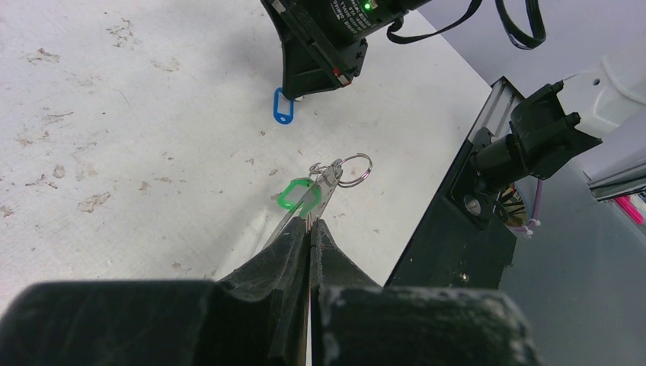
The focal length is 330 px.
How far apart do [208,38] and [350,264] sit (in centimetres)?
34.5

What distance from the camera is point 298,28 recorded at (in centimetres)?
26.0

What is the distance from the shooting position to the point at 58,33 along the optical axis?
0.278 metres

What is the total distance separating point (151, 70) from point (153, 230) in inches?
6.14

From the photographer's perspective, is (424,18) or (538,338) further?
(424,18)

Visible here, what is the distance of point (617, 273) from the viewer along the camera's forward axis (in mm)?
569

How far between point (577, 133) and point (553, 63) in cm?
35.5

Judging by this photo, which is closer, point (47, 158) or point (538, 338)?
point (47, 158)

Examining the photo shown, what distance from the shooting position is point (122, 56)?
0.297m

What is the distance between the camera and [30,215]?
0.217 m

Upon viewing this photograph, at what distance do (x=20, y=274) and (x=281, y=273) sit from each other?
21.6 cm

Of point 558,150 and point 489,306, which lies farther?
point 558,150

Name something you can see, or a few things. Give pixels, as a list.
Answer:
- green key (292, 195)
- small ring (354, 169)
- keyring (326, 183)

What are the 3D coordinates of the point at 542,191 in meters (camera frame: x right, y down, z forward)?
(0.382, 0.007, 0.565)

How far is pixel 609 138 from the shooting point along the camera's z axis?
639 mm

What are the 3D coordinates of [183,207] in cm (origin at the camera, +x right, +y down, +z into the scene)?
(-11.1, 1.6, 26.7)

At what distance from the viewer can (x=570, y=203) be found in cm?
59.6

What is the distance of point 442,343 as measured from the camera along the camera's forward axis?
3.0 cm
